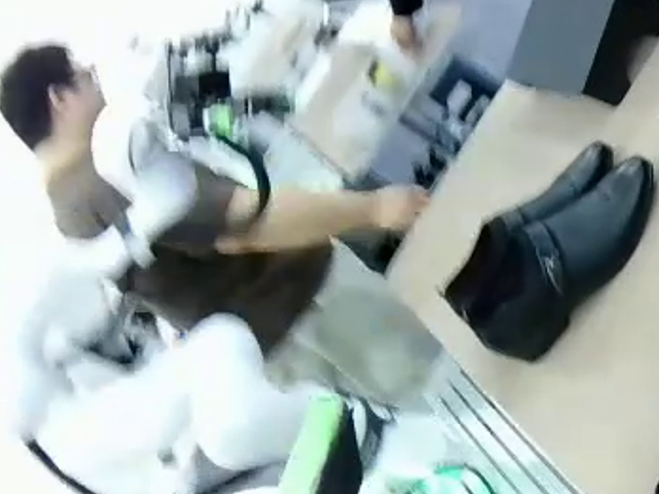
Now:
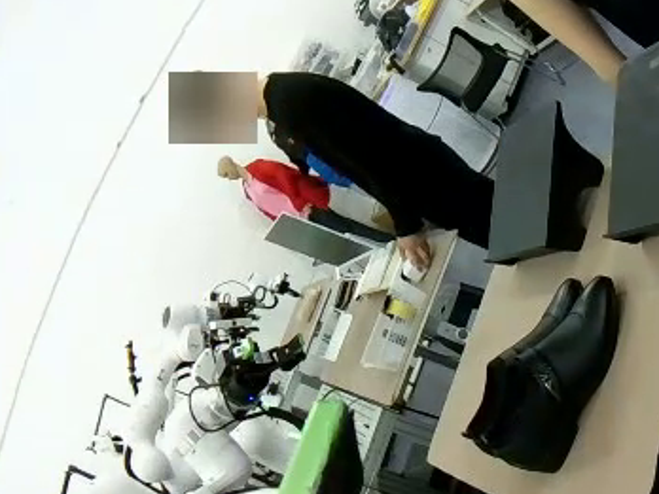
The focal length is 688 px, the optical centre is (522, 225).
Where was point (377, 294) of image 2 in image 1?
[363, 49]
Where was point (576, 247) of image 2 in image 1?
[614, 100]
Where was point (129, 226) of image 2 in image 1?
out of view
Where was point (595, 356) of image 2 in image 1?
[611, 249]
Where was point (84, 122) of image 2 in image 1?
out of view
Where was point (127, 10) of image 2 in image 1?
out of view
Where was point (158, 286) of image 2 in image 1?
out of view
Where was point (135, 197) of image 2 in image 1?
out of view
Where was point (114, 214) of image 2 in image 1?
out of view
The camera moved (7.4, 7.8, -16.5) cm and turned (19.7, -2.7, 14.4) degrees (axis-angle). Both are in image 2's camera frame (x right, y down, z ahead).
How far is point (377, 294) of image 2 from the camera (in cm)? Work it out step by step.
In image 1: (363, 49)
Lens distortion: too large to triangulate
Depth by eye ≈ 239.7 cm
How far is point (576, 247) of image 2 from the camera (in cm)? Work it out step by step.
In image 1: (614, 100)
Lens distortion: small
With the camera's turn undone = (614, 100) rotated by (-19.7, 2.7, -14.4) degrees = (642, 313)
Parallax in x = 642 − 576 = 66 px
Pixels from centre = 642 − 522 = 120 px
Depth = (focal length × move right − pixels from centre × move ahead) ÷ parallax = (688 × 7.4 − 120 × (-16.5)) ÷ 66 = (5091.2 − (-1980)) ÷ 66 = 7071.2 ÷ 66 = 107.1 cm
